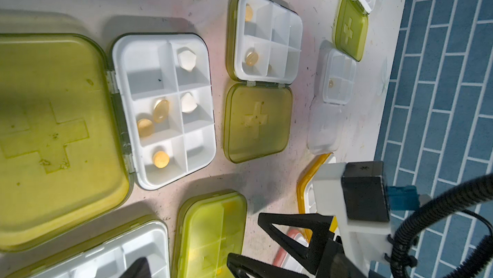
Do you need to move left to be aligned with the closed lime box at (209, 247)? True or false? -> True.
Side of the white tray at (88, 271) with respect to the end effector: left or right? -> Left.
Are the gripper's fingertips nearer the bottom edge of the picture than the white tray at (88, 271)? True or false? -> False.
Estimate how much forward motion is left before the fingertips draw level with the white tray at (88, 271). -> 3 cm.
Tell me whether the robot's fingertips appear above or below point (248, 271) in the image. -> Above.
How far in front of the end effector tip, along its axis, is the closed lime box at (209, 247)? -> 8 cm.
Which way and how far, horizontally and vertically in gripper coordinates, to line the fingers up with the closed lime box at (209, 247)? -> Left: 3 cm; down: 10 cm.
